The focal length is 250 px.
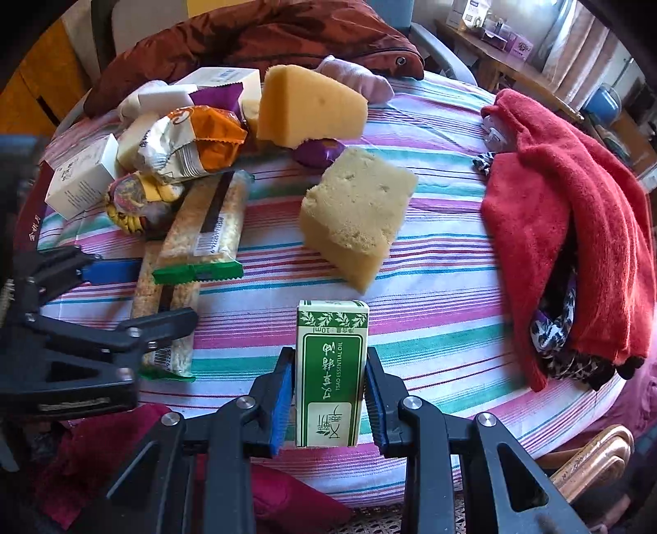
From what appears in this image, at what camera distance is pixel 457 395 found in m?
0.15

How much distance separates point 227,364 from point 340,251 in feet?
0.33

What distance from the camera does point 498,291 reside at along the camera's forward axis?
0.17 m

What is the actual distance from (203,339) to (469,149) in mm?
325

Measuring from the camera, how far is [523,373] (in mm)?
152

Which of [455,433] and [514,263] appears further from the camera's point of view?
[514,263]

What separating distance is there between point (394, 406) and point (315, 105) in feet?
0.56

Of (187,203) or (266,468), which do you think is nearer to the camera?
(266,468)

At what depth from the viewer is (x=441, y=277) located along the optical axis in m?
0.17

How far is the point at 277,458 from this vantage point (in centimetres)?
13.3

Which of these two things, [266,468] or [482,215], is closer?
[266,468]

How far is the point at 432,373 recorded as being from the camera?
153mm

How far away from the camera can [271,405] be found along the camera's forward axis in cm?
7.5

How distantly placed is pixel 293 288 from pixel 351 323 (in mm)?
75

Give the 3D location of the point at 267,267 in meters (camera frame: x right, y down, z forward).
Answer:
(-0.042, -0.014, 0.171)

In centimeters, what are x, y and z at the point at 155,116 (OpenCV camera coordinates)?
(-19.1, -19.1, 18.1)

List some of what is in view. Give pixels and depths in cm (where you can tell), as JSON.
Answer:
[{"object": "pale sponge block", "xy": [355, 214], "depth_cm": 14.0}, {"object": "orange sponge wedge", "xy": [308, 107], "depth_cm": 13.1}, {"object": "striped tablecloth", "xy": [431, 296], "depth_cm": 16.9}, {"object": "red towel", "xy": [605, 240]}]

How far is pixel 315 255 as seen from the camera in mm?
175
